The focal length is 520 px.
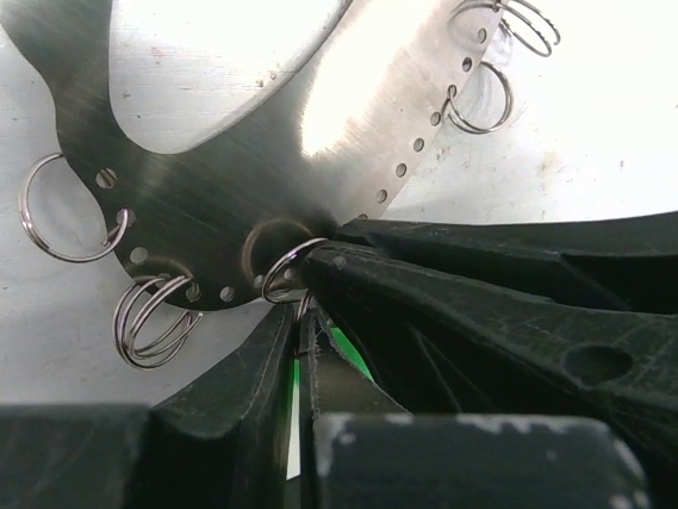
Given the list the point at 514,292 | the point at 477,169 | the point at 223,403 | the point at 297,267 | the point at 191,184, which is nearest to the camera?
the point at 223,403

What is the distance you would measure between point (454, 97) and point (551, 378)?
10.8cm

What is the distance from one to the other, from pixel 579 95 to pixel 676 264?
0.417 ft

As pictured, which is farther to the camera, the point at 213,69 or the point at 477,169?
the point at 477,169

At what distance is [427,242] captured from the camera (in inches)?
4.95

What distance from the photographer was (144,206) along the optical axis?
0.388ft

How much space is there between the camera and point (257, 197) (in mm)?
134

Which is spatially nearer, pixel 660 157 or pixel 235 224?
pixel 235 224

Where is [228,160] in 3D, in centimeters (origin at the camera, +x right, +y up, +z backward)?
(-2.7, 2.3, -12.7)

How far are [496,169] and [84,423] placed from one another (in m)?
0.17

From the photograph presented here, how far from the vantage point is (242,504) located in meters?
0.06

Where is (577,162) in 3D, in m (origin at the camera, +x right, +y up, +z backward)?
(0.096, 0.037, -0.211)

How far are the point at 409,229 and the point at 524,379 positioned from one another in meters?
0.06

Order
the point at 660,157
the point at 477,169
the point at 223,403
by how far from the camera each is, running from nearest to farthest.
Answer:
the point at 223,403 → the point at 477,169 → the point at 660,157

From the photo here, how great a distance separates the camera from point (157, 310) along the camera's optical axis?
12.8cm

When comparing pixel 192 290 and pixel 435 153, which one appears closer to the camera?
pixel 192 290

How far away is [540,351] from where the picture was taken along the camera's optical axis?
0.08m

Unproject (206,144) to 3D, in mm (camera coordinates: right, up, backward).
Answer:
(-32, 26, -122)

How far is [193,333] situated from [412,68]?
0.317 feet

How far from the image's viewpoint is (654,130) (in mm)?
238

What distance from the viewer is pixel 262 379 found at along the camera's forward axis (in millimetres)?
90

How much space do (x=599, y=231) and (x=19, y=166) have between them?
0.394ft

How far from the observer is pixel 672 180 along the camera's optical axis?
26.2cm
